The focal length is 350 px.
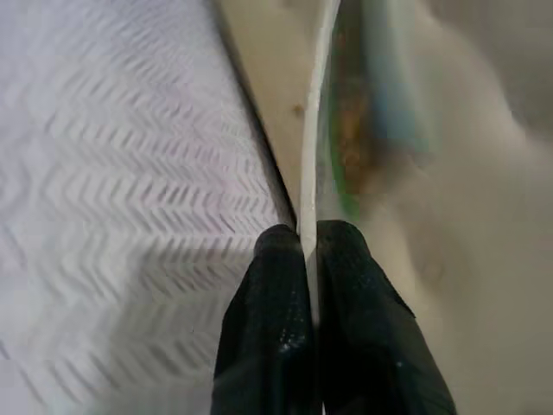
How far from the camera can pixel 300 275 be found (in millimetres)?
70

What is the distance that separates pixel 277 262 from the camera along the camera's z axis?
0.072 meters

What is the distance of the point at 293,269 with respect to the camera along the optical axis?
70 mm

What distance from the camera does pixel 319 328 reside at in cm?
6.8
